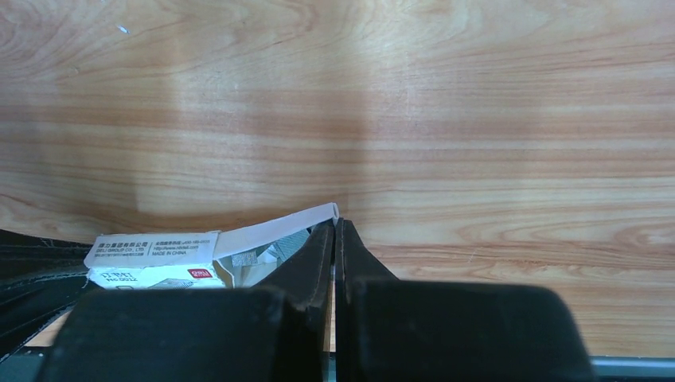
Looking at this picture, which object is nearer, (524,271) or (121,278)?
(121,278)

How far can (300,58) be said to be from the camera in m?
0.133

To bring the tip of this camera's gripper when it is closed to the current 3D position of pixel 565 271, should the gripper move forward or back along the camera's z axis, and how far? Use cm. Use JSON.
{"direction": "forward", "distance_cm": 1.8}

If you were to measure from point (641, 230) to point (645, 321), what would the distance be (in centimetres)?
5.8

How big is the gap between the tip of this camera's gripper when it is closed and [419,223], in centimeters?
4.7

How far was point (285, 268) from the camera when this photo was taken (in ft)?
0.301

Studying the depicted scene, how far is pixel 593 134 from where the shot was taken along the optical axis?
14.3cm

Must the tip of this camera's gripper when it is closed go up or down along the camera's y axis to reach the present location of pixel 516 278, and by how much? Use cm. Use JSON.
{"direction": "down", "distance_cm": 2.7}

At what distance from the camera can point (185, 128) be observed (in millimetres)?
143

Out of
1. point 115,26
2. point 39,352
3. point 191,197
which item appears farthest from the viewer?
point 39,352

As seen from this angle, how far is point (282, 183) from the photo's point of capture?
0.152 meters

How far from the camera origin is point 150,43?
0.131 m

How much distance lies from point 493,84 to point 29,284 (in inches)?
7.47

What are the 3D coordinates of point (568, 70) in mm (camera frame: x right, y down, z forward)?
(93, -47, 134)

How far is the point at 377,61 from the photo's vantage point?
13.3 centimetres

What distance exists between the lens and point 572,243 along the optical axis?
0.531 ft

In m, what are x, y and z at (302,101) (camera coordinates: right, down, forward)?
(-0.013, -0.036, 0.139)

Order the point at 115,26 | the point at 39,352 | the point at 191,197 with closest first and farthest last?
the point at 115,26, the point at 191,197, the point at 39,352

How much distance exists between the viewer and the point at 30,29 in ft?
0.426

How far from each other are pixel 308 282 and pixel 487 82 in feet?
0.355

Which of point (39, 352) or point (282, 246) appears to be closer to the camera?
point (282, 246)

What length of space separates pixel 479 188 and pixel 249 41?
0.115 meters

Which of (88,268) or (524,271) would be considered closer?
(88,268)

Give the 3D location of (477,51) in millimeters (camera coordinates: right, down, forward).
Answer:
(55, -53, 131)

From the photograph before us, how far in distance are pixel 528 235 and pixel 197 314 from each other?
0.545 ft

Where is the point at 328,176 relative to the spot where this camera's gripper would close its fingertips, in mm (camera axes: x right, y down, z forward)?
(3, -24, 1)

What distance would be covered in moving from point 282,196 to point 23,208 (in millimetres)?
122
